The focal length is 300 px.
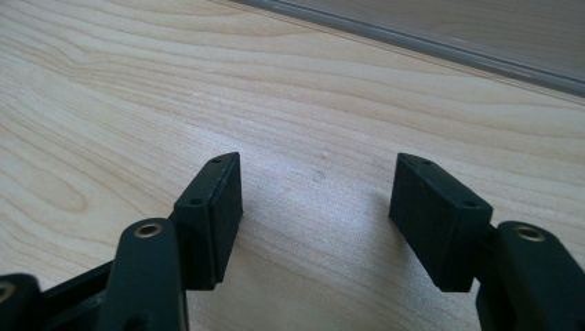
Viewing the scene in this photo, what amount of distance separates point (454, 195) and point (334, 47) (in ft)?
0.353

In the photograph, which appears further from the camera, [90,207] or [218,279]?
[90,207]

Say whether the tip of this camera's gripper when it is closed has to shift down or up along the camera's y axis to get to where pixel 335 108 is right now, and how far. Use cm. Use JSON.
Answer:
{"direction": "up", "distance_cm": 3.2}

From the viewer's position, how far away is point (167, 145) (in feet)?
0.413

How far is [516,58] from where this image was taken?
149mm

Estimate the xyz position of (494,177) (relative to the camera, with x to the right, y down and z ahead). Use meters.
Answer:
(0.081, 0.005, 0.119)

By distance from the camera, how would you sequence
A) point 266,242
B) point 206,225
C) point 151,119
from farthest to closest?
point 151,119 → point 266,242 → point 206,225

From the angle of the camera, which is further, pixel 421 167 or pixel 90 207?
pixel 90 207

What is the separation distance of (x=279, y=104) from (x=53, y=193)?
98mm

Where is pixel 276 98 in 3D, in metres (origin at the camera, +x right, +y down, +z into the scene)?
(-0.007, -0.031, 0.138)

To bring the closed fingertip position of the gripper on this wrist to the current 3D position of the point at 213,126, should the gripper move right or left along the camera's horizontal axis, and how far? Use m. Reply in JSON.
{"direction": "left", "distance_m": 0.043}

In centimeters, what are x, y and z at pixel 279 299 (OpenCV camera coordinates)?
(-0.4, 4.4, 9.8)

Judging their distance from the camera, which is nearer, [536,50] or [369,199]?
[369,199]

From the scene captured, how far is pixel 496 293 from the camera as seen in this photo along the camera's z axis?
6.2cm

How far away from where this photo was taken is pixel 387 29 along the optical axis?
0.158m

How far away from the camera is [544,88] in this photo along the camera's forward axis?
140mm

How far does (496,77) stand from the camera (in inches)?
5.63

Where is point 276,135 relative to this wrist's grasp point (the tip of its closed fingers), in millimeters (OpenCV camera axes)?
(-15, -19, 16)

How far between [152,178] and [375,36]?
0.421 ft

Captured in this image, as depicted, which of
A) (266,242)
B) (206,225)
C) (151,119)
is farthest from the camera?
(151,119)

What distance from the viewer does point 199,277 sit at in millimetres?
70

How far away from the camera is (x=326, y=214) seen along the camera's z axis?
112mm

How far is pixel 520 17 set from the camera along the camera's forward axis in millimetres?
160

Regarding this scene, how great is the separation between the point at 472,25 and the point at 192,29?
0.150 m

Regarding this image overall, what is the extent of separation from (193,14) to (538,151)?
0.595ft

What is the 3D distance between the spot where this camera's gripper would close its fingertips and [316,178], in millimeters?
6

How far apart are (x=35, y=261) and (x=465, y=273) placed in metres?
0.136
